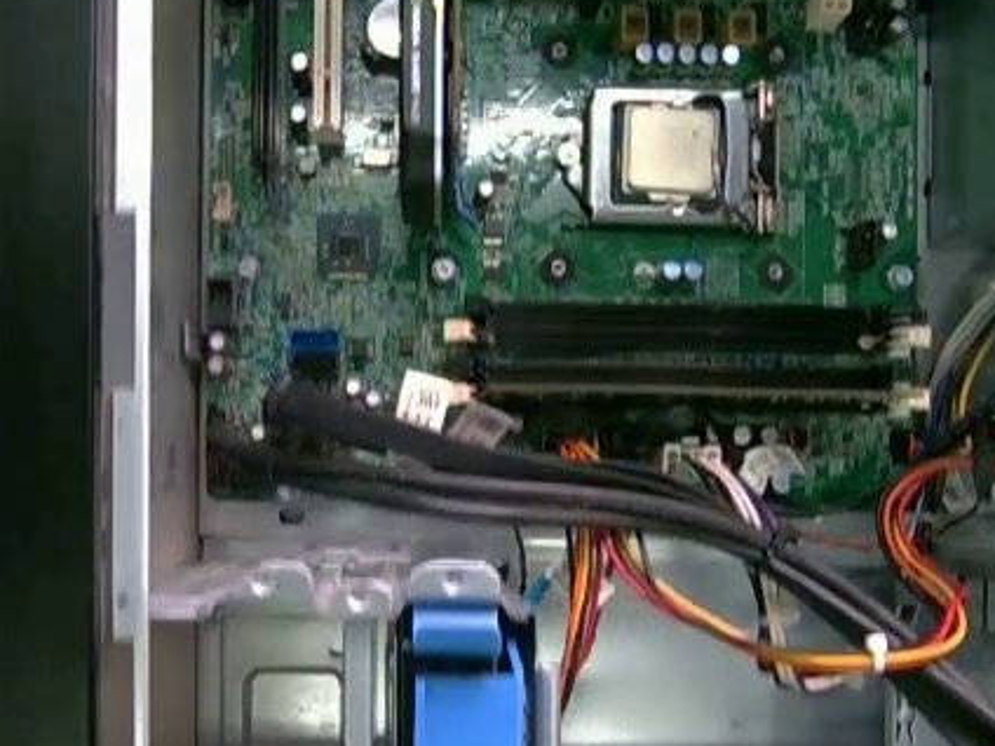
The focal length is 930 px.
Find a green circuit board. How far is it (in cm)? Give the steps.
Pixel: (547, 12)
Opposite edges: (207, 179), (916, 179)
Size in the image = 916 - 207 = 709 px
Physical size ≈ 24.4 cm
Depth = focal length * physical size / size in the image = 930 * 24.4 / 709 = 32.0 cm
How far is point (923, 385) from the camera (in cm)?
30.8
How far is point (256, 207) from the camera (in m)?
0.31
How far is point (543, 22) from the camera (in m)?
0.32
